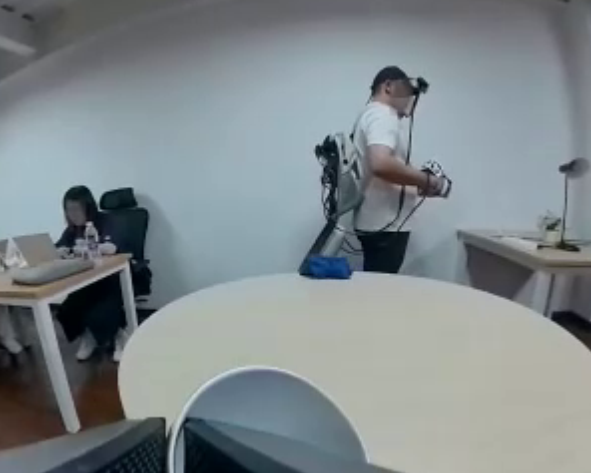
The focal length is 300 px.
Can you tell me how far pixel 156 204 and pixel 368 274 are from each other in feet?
5.435

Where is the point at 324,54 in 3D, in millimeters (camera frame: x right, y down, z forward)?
(243, -1160, 1906)

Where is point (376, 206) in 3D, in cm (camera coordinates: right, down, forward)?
(36.0, -13.4, 140.8)

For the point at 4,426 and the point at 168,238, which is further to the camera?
the point at 168,238

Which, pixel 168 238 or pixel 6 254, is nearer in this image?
pixel 6 254

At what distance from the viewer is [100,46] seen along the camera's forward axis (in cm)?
185.1

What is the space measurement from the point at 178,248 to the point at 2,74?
2436mm

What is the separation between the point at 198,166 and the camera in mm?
2011

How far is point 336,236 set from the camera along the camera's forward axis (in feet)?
4.812

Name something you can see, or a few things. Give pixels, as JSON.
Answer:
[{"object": "paper cup", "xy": [276, 414]}]

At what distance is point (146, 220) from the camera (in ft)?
6.474

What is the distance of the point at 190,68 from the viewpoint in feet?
6.256

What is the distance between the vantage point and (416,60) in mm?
1898

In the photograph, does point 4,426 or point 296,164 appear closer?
point 4,426

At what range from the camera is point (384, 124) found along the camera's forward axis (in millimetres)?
1307

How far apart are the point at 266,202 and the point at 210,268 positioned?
62.5cm

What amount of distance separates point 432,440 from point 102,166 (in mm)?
2467

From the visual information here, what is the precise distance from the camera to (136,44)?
1.863 meters
